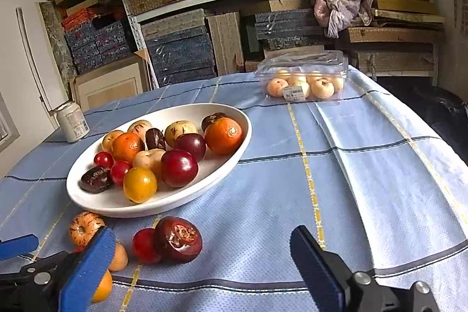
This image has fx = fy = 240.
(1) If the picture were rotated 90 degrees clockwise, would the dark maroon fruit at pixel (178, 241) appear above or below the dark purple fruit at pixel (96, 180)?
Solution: below
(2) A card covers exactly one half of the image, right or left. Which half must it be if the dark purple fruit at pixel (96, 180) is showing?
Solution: right
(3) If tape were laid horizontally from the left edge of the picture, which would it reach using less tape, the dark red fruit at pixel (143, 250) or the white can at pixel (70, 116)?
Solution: the white can
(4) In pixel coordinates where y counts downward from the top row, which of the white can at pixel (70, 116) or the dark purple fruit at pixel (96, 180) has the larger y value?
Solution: the dark purple fruit
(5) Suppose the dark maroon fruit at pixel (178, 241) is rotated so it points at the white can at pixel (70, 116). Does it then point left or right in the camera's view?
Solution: left
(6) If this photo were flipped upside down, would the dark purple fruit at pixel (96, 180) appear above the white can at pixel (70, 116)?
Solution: yes
